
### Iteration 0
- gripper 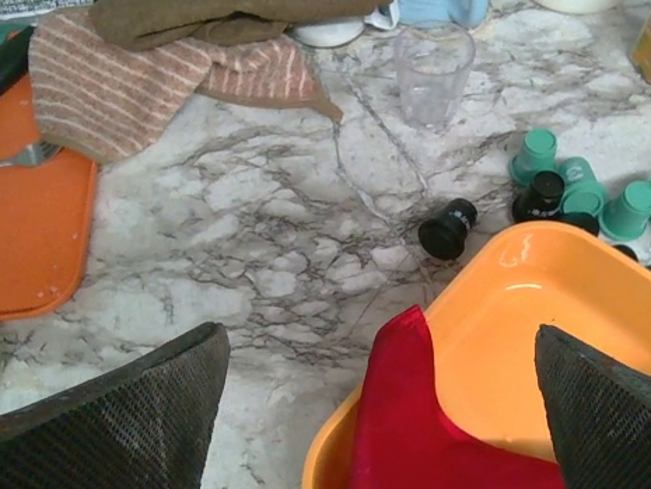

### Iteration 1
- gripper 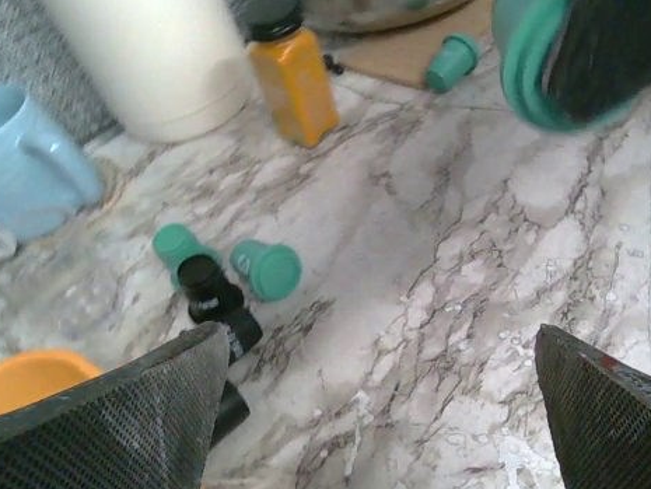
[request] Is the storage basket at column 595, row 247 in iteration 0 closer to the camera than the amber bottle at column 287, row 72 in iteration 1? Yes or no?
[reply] Yes.

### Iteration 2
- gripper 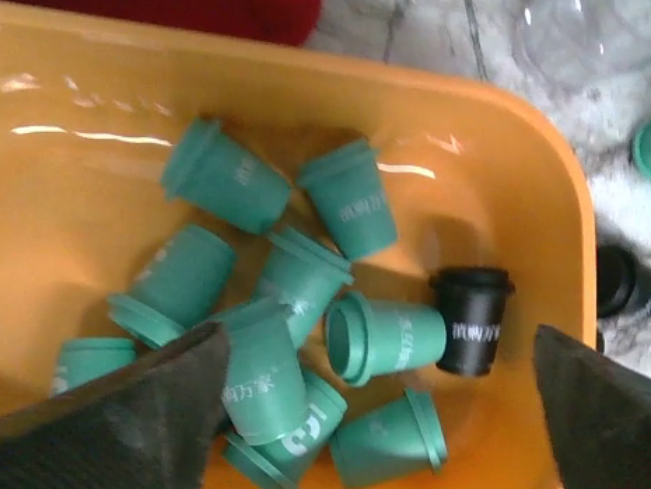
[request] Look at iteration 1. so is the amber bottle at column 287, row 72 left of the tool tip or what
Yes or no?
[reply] Yes.

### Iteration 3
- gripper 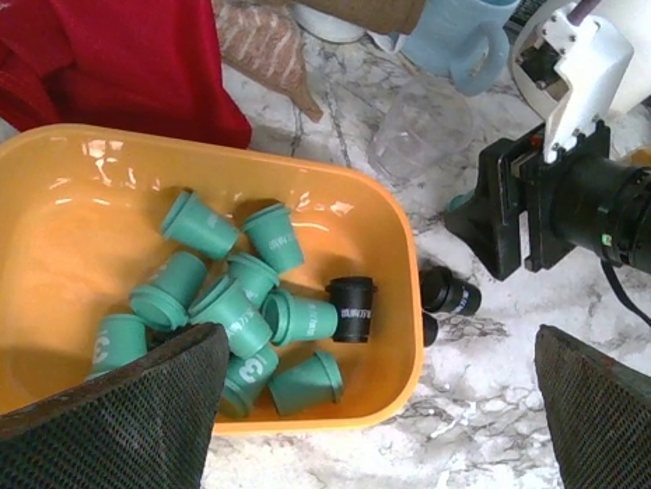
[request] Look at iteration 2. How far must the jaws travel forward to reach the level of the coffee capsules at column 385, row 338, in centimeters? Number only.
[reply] 3.0
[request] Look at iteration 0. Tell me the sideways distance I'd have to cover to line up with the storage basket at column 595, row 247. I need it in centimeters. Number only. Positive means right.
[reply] +14.0
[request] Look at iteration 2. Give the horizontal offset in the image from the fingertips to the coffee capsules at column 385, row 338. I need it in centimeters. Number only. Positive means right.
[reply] +0.7
